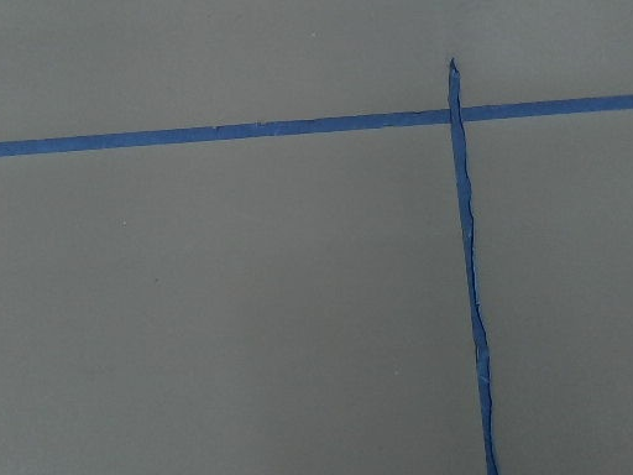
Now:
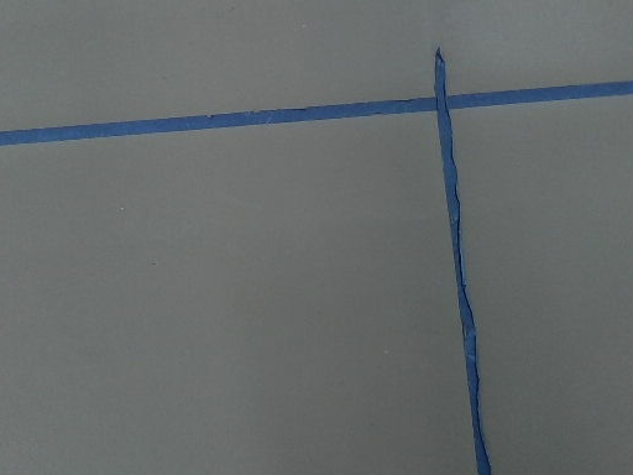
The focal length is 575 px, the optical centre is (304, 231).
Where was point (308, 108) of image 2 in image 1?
[317, 119]
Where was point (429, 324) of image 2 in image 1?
[441, 345]
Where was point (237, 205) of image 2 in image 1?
[244, 220]
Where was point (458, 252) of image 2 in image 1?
[471, 271]
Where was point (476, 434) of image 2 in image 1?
[488, 459]
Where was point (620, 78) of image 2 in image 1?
out of view
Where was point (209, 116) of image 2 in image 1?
[215, 128]
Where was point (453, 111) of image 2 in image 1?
[467, 124]
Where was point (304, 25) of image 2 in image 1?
[314, 33]
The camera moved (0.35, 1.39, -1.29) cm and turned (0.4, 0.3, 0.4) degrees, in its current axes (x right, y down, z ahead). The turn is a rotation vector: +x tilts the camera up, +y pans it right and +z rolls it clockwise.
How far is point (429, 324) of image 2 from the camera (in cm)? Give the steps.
Match in image 1: (441, 345)
Lens distortion: small
Without the rotation = (441, 345) rotated by (-0.4, -0.3, -0.4) degrees = (439, 348)
Disparity in y = 348 - 324 = 24 px
Pixels from centre = 348 - 231 = 117 px
Depth = (focal length * move down - pixels from centre * move ahead) / disparity = (575 * 1.39 - 117 * (-1.29)) / 24 = (799.25 - (-150.93)) / 24 = 950.18 / 24 = 39.6 cm
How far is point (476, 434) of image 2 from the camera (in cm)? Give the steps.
Match in image 1: (488, 459)
Lens distortion: small
Without the rotation = (488, 459) rotated by (-0.4, -0.3, -0.4) degrees = (487, 462)
Disparity in y = 462 - 434 = 28 px
Pixels from centre = 462 - 231 = 231 px
Depth = (focal length * move down - pixels from centre * move ahead) / disparity = (575 * 1.39 - 231 * (-1.29)) / 28 = (799.25 - (-297.99)) / 28 = 1097.24 / 28 = 39.2 cm
